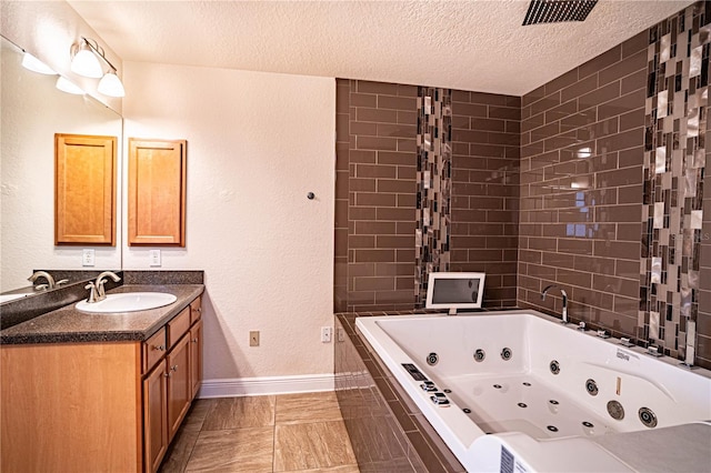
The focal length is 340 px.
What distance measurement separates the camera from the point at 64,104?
189cm

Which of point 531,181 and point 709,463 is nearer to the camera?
point 709,463

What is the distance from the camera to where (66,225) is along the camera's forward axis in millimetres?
1950

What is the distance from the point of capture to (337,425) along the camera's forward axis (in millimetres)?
2238

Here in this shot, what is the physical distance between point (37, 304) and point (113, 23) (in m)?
1.57

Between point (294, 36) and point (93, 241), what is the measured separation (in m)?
1.81

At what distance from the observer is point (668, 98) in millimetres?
1785

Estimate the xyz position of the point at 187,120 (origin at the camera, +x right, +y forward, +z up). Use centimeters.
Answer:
(-122, 249, 84)

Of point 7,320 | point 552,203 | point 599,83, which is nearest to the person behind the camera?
point 7,320

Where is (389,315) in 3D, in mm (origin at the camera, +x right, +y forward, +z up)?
(247, 2512, -579)

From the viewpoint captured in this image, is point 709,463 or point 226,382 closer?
point 709,463

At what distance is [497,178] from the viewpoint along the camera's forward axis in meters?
2.91

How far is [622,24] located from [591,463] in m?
2.15

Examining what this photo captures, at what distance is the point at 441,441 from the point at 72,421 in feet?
4.98

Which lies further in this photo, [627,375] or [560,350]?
[560,350]

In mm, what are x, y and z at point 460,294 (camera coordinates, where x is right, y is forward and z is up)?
(810, 2660, -450)

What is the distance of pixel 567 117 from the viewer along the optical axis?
2.42 metres

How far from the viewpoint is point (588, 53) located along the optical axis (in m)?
2.18

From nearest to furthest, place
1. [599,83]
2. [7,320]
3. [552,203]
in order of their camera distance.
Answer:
1. [7,320]
2. [599,83]
3. [552,203]

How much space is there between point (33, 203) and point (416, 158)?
2385mm

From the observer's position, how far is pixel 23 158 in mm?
1584

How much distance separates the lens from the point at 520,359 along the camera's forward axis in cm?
249

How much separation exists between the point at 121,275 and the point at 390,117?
7.57ft
